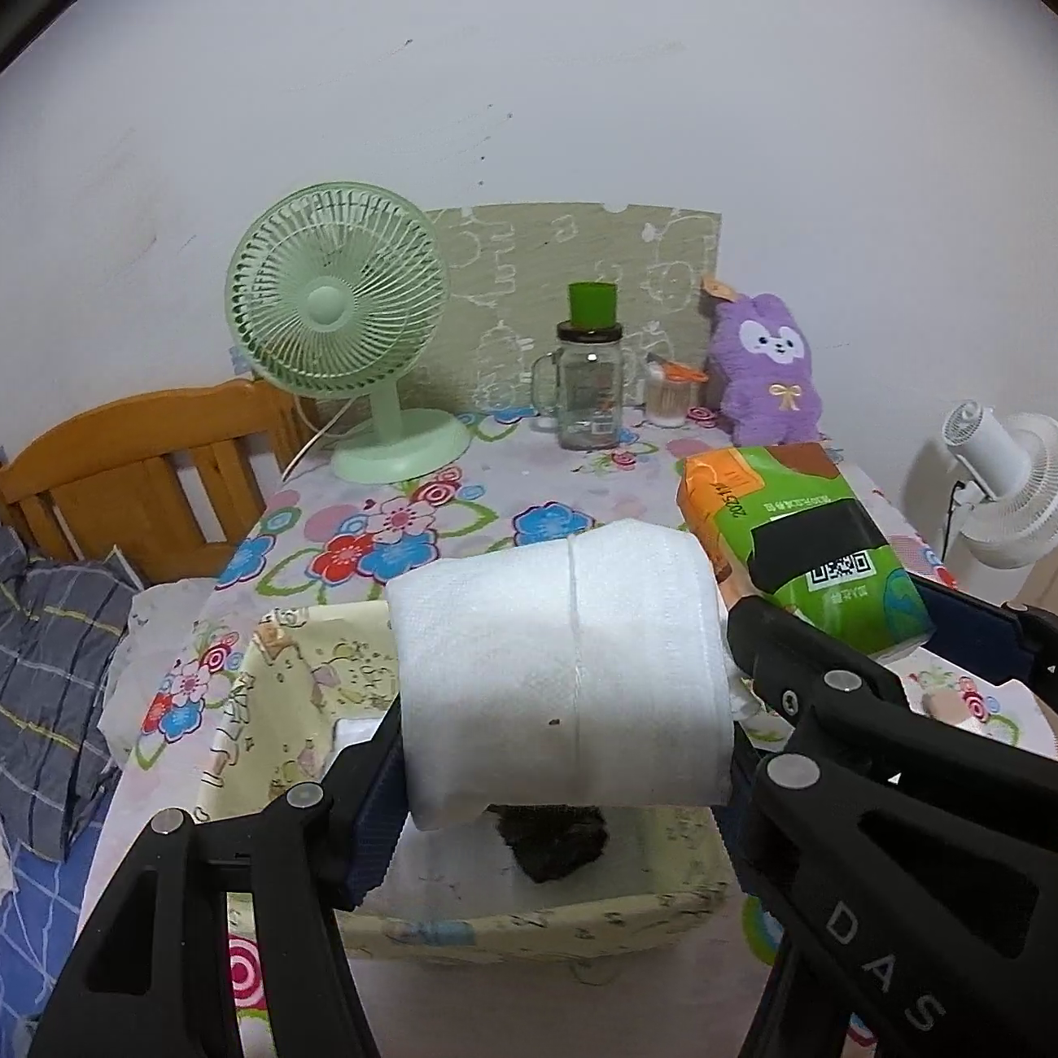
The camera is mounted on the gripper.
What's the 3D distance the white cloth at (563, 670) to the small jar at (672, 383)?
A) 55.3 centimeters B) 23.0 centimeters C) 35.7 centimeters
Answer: A
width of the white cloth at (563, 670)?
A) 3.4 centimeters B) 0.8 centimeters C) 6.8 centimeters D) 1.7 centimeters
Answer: C
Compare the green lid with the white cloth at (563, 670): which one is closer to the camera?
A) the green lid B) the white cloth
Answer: B
